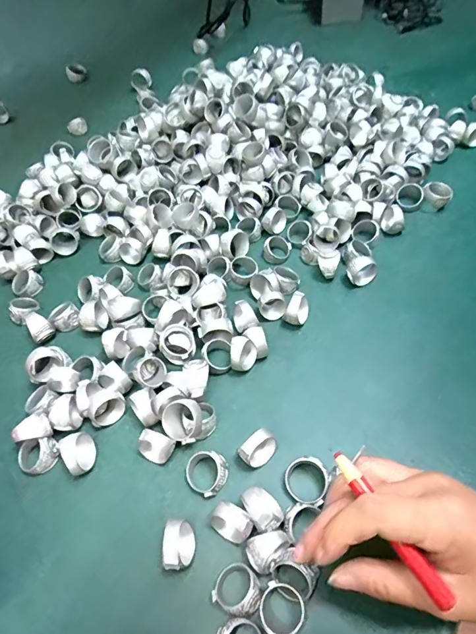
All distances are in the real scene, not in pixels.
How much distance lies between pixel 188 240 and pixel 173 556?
255 mm

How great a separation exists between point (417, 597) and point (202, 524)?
0.416ft

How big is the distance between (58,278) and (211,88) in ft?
0.823

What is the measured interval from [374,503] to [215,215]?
305mm

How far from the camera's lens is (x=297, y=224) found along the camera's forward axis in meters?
0.400

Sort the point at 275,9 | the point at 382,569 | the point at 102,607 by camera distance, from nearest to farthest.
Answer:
1. the point at 382,569
2. the point at 102,607
3. the point at 275,9

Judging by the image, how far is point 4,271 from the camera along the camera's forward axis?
15.06 inches

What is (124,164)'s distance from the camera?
1.428ft

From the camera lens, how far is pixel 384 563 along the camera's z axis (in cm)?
19.8

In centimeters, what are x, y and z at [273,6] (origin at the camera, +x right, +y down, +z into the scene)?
(6.2, -54.5, 73.3)

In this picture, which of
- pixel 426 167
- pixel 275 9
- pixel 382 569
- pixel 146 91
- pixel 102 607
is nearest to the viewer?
pixel 382 569

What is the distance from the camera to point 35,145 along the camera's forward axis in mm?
536

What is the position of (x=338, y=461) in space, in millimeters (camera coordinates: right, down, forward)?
(49, 71, 205)

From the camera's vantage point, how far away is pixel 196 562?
0.828 feet

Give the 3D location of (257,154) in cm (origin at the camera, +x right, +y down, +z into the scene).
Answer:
(2.0, -16.4, 42.0)

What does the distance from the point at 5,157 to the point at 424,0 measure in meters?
0.692

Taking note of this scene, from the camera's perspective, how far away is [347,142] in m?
0.457

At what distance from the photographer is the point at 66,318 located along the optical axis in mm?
353

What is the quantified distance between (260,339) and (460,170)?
0.312m

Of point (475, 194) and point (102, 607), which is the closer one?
point (102, 607)

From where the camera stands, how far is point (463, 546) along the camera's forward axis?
176 millimetres

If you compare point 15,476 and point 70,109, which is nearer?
point 15,476

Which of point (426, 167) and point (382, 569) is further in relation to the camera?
point (426, 167)
